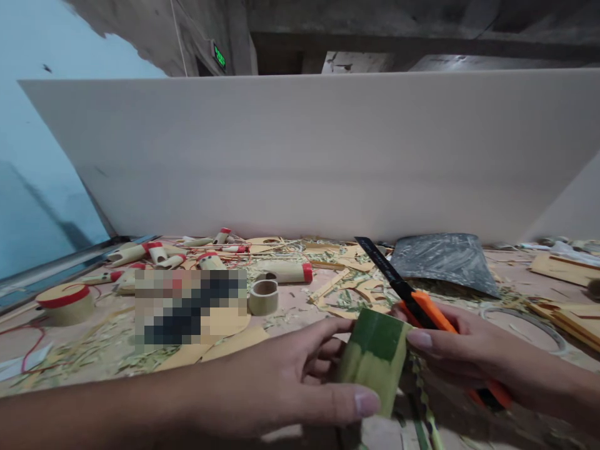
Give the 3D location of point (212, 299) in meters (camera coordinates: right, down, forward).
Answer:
(-0.147, 0.169, 0.333)

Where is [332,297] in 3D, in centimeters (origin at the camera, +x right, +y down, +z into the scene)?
(5.7, 16.9, 33.6)

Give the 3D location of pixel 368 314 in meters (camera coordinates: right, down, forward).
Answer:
(0.066, 0.114, 0.184)

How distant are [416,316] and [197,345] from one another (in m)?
0.260

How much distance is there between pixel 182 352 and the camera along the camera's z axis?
0.235 m

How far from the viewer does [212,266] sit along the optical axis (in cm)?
40.3

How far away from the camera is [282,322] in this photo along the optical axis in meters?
0.284

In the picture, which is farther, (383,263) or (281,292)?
(281,292)

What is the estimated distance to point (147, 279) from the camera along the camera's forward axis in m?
0.365

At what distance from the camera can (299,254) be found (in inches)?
19.54

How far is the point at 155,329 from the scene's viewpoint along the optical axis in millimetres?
274

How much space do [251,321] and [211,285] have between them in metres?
0.128

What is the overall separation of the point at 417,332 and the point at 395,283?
57 mm

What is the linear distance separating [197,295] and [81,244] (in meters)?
0.635

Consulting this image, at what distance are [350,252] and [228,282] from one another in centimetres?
29.2

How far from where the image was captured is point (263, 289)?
32.8 centimetres

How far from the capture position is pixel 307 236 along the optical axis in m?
0.591

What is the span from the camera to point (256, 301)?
293mm

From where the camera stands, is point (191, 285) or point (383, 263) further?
point (191, 285)

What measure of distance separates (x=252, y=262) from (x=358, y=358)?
0.349 metres
